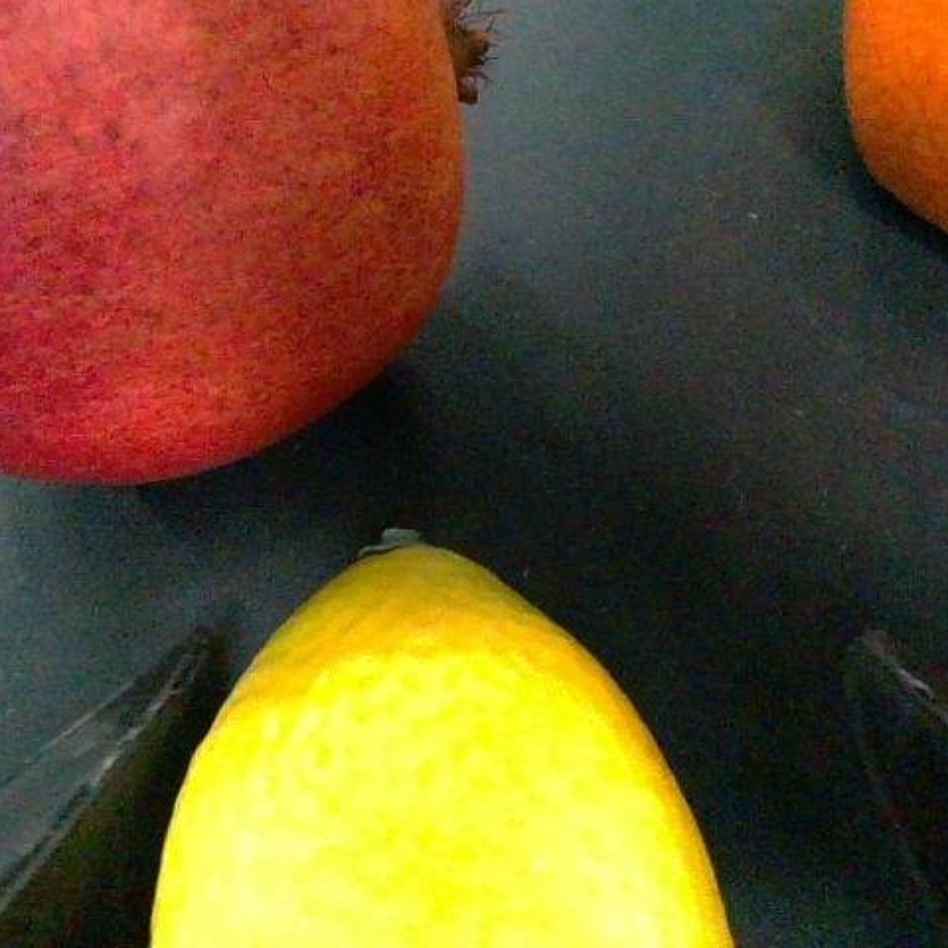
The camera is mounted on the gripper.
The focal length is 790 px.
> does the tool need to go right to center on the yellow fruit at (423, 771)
nope
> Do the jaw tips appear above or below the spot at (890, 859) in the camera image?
above
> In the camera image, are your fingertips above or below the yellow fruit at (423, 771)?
above
